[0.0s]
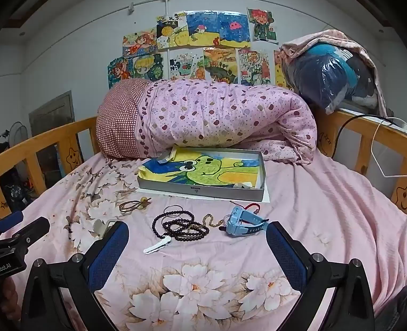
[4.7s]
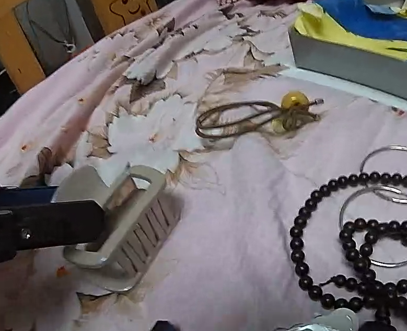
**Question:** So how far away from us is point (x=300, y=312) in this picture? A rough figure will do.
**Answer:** ~107 mm

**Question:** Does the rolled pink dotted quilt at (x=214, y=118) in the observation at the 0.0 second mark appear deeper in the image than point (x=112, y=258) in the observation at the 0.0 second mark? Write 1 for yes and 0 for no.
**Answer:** 1

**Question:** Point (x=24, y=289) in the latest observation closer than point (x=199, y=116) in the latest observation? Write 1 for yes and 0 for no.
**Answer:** 1

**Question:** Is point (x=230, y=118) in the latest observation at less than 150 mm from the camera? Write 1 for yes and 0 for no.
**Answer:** 0

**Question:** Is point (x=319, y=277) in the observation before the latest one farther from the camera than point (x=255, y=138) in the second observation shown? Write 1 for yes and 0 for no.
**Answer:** 0

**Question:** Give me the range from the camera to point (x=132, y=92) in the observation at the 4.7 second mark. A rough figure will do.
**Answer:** ~309 mm

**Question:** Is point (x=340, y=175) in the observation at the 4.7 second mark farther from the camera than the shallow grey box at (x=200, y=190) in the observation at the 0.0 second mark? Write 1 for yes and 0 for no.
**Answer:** 0

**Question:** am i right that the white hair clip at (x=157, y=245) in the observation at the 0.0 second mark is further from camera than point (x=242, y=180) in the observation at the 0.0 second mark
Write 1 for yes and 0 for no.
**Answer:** 0

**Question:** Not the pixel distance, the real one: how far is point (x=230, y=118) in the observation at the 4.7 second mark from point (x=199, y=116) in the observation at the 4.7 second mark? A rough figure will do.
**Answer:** ~25 mm

